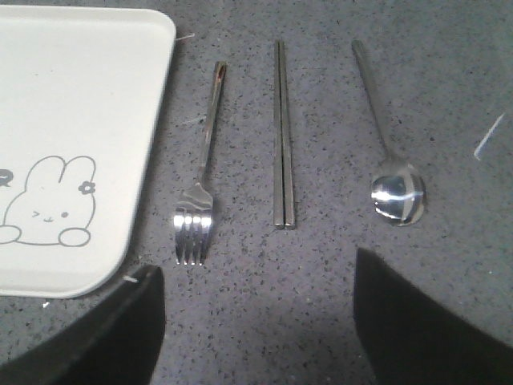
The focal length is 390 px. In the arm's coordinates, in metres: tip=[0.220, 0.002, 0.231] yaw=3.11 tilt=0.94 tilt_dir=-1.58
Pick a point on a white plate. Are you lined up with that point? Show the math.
White plate: at (84, 70)
Spot straight below the gripper: (272, 363)
Offset right in the picture ~ -0.153 m
Offset up in the picture ~ 0.232 m
Picture right, in the arm's axes = (cos(yaw), sin(yaw)) = (cos(3.11), sin(3.11)) = (-1.000, 0.032)
Picture up, in the arm's axes = (-sin(yaw), cos(yaw)) = (-0.032, -1.000)
Move = offset right * picture right + offset up * picture up = -0.153 * (-1.000, 0.032) + 0.232 * (-0.032, -1.000) = (0.146, -0.237) m
New position = tip + move = (0.220, 0.002) + (0.146, -0.237) = (0.366, -0.235) m
Distance to move = sqrt(0.146**2 + (-0.237)**2) = 0.278 m
Lined up (within 0.02 m)? 0.278 >= 0.02, so no
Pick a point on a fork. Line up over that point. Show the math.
Fork: at (193, 214)
Spot straight below the gripper: (272, 363)
Offset right in the picture ~ -0.051 m
Offset up in the picture ~ 0.092 m
Picture right, in the arm's axes = (cos(yaw), sin(yaw)) = (cos(3.11), sin(3.11)) = (-1.000, 0.032)
Picture up, in the arm's axes = (-sin(yaw), cos(yaw)) = (-0.032, -1.000)
Move = offset right * picture right + offset up * picture up = -0.051 * (-1.000, 0.032) + 0.092 * (-0.032, -1.000) = (0.048, -0.094) m
New position = tip + move = (0.220, 0.002) + (0.048, -0.094) = (0.268, -0.092) m
Distance to move = sqrt(0.048**2 + (-0.094)**2) = 0.106 m
Already lined up (within 0.02 m)? 0.106 >= 0.02, so no
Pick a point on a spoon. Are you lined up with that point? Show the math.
Spoon: at (397, 190)
Spot straight below the gripper: (272, 363)
Offset right in the picture ~ 0.092 m
Offset up in the picture ~ 0.110 m
Picture right, in the arm's axes = (cos(yaw), sin(yaw)) = (cos(3.11), sin(3.11)) = (-1.000, 0.032)
Picture up, in the arm's axes = (-sin(yaw), cos(yaw)) = (-0.032, -1.000)
Move = offset right * picture right + offset up * picture up = 0.092 * (-1.000, 0.032) + 0.110 * (-0.032, -1.000) = (-0.096, -0.107) m
New position = tip + move = (0.220, 0.002) + (-0.096, -0.107) = (0.124, -0.105) m
Distance to move = sqrt((-0.096)**2 + (-0.107)**2) = 0.144 m
Lined up (within 0.02 m)? 0.144 >= 0.02, so no
